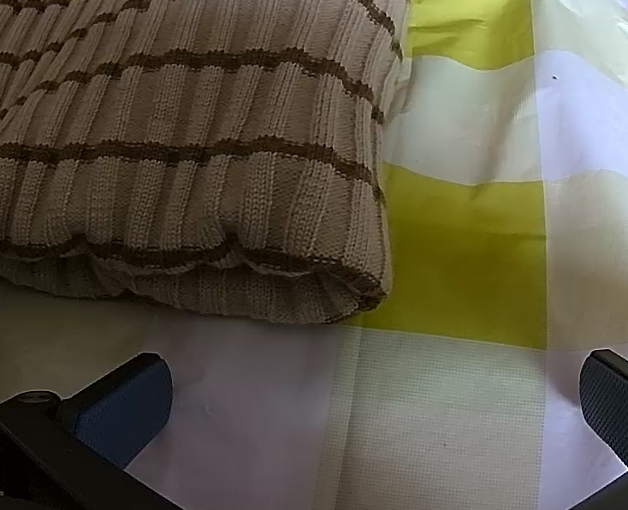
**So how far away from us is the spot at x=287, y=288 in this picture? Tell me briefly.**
15.7 centimeters from the camera.

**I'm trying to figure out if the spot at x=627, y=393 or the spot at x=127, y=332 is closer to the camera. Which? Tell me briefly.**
The spot at x=627, y=393.

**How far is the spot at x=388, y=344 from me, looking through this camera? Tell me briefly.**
About 16.7 centimeters.

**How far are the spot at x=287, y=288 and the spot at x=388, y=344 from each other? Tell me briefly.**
Somewhere around 3.2 centimeters.

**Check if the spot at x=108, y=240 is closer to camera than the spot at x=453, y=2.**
yes

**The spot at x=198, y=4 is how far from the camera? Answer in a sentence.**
The depth is 16.4 centimeters.

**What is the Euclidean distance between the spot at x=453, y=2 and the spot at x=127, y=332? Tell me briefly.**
Around 18.3 centimeters.

